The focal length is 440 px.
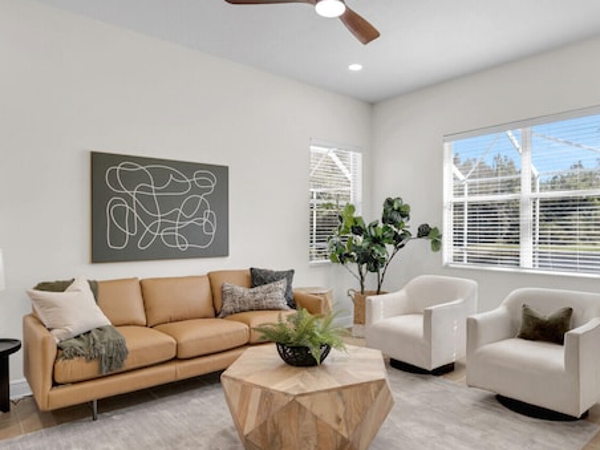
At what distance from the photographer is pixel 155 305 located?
3.97 m

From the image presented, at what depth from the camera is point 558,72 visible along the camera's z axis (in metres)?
4.07

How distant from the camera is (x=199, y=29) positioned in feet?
13.3

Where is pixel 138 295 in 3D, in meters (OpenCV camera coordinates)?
(-1.37, 0.61, 3.95)

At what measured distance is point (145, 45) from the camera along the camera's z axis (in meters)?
4.26

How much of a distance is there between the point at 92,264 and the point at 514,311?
359cm

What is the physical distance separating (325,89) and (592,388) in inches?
171

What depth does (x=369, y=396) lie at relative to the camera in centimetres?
233

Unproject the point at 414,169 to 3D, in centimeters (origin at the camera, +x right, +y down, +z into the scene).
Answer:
(149, -72, 551)

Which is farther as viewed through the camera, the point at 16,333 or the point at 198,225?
the point at 198,225

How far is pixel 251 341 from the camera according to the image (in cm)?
383

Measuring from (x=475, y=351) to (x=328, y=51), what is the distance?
10.3ft

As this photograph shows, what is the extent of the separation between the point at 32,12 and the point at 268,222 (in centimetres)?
276

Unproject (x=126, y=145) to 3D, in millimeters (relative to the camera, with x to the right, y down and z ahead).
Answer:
(-1540, -717, 4161)

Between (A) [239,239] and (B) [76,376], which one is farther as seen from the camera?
(A) [239,239]

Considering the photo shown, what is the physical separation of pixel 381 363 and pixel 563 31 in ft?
11.0

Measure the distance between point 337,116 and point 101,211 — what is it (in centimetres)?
311

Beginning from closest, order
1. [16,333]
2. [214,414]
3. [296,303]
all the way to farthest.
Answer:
[214,414], [16,333], [296,303]

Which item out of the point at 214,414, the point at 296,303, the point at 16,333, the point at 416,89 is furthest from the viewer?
the point at 416,89

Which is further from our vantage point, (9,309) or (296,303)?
(296,303)

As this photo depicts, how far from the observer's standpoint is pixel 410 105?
18.3 feet

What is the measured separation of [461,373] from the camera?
3.81m

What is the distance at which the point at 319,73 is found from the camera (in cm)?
504
